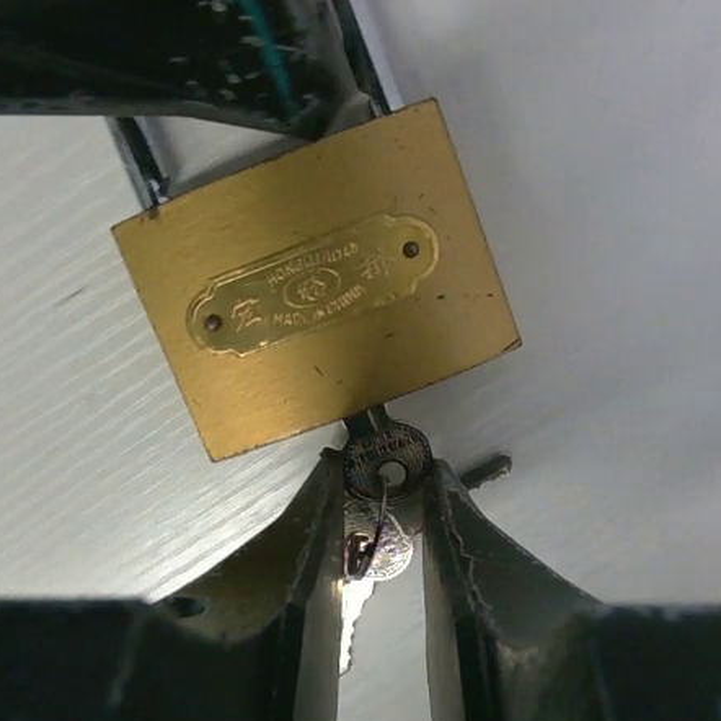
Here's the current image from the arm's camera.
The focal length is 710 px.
(1) To head to the bigger brass padlock, should the small key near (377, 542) move down or up in the image?
Solution: up
(2) With the gripper fingers opening to 0.029 m, is the bigger brass padlock narrow enough to fit between them? Write 1 for yes and 0 for no.
Solution: 0
